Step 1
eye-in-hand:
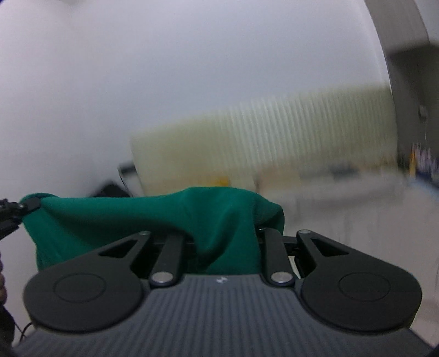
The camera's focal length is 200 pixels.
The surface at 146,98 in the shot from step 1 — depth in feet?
approx. 4.0 feet
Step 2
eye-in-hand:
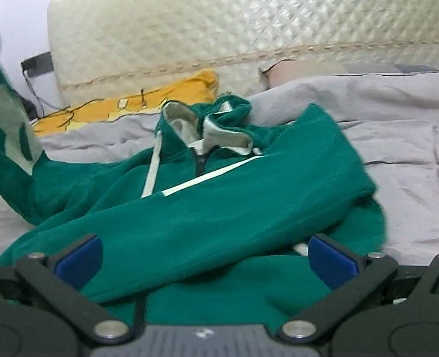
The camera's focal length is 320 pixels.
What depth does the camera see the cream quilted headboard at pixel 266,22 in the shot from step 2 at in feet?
approx. 3.1 feet
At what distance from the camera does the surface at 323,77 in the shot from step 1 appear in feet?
approx. 3.4 feet
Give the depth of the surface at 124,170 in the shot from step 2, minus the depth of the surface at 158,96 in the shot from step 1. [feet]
-2.2 feet
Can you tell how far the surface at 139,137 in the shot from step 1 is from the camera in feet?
approx. 4.1 feet
